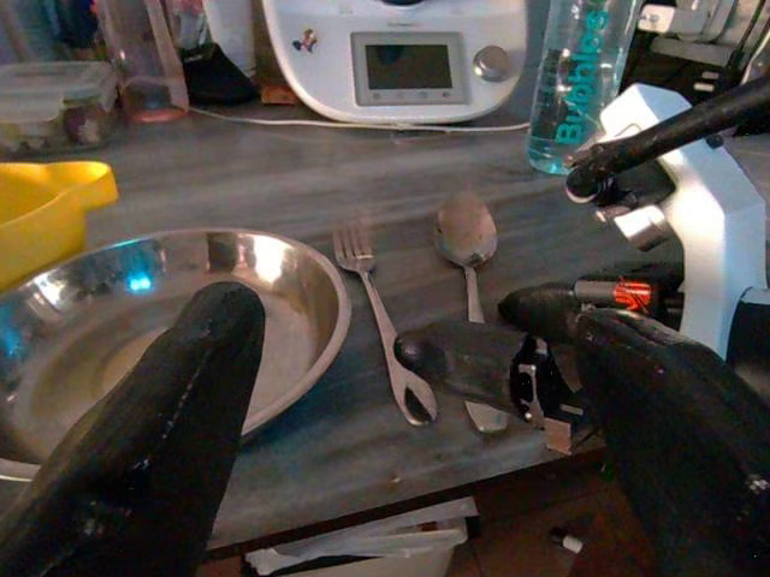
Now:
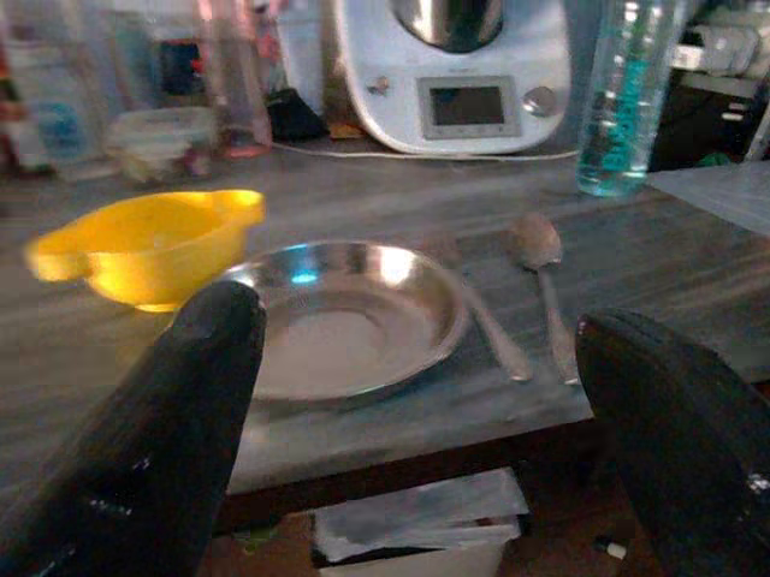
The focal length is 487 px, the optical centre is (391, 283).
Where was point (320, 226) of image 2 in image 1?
[216, 207]
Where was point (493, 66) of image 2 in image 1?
[440, 21]
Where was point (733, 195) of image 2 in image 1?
hidden
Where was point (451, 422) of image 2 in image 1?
[311, 489]
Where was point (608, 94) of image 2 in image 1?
[563, 53]
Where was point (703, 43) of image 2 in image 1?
[675, 3]
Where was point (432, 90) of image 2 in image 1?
[368, 47]
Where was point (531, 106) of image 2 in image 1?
[481, 68]
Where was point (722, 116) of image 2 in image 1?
[694, 86]
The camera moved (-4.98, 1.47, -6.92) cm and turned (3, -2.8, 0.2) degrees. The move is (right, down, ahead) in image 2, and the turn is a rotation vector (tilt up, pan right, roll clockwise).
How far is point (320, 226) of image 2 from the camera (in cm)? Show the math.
Same point in image 1: (216, 207)
Lens distortion: small
Without the rotation = (216, 207) rotated by (-3, 2.8, -0.2) degrees = (243, 234)
Shift in x = 243 − 320 = -77 px
Pixels from centre = 243 − 391 = -148 px
Depth = (focal length × move right − pixels from centre × move ahead) / shift = (487 × (-4.98) − (-148) × (-6.92)) / (-77) = (-2425.26 − 1024.16) / (-77) = -3449.42 / (-77) = 44.8 cm
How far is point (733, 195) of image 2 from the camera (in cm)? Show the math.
Same point in image 1: hidden, so can't triangulate
Estimated depth ≈ 51.2 cm
